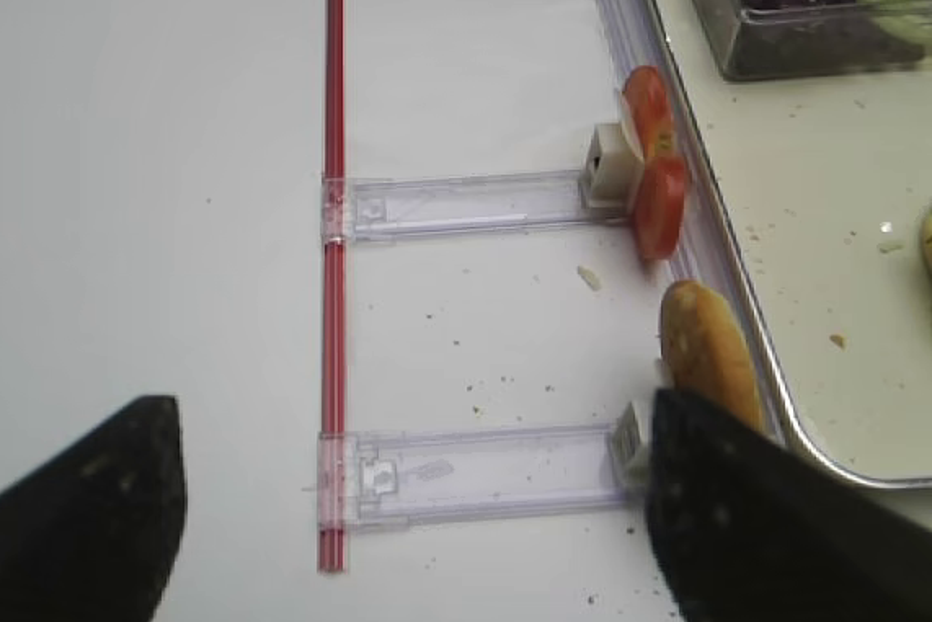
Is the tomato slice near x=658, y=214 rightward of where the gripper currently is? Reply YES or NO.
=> YES.
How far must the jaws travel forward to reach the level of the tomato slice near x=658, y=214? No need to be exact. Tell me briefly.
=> About 23 centimetres along the axis.
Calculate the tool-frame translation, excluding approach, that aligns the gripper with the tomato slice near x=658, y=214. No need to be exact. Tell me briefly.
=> Move 11 centimetres right and 4 centimetres down.
